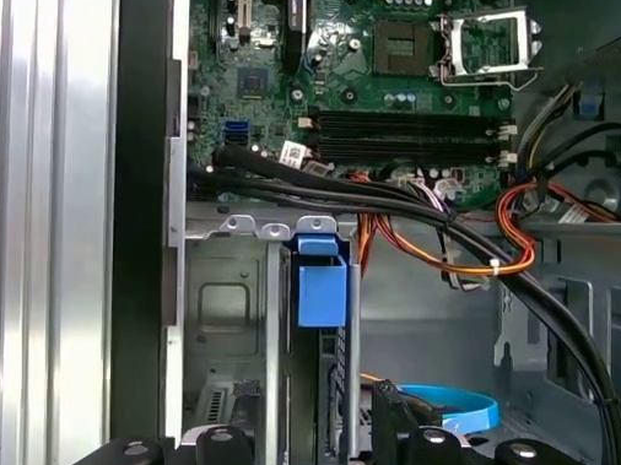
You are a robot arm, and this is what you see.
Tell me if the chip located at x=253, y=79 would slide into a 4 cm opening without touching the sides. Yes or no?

yes

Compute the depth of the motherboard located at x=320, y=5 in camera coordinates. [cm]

About 35.7 cm from the camera.

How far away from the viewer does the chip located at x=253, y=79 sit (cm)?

Looks like 35.0 cm.

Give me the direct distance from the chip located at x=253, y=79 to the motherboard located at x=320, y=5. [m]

Roughly 0.076 m in a straight line.

